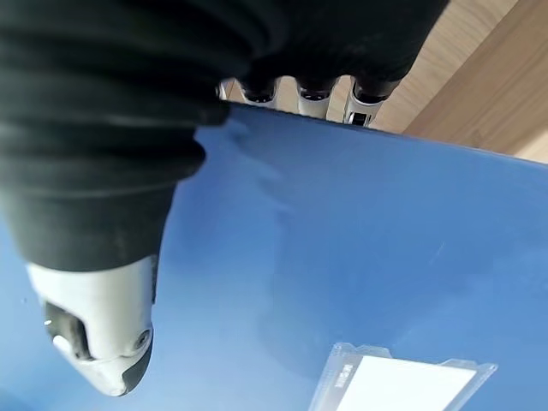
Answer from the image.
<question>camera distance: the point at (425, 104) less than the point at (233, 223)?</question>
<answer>No.</answer>
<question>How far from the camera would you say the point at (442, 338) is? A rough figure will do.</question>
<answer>The scene depth at the point at (442, 338) is 0.11 meters.</answer>
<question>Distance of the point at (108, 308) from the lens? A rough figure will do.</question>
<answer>The camera is separated from the point at (108, 308) by 0.07 meters.</answer>
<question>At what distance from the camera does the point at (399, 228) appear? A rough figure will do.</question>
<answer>The point at (399, 228) has a depth from the camera of 0.10 meters.</answer>
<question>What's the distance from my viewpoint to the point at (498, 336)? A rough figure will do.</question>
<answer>From where the picture was taken, the point at (498, 336) is about 0.11 meters away.</answer>
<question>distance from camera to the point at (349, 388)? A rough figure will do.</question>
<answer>Relative to the camera, the point at (349, 388) sits at a depth of 0.13 meters.</answer>
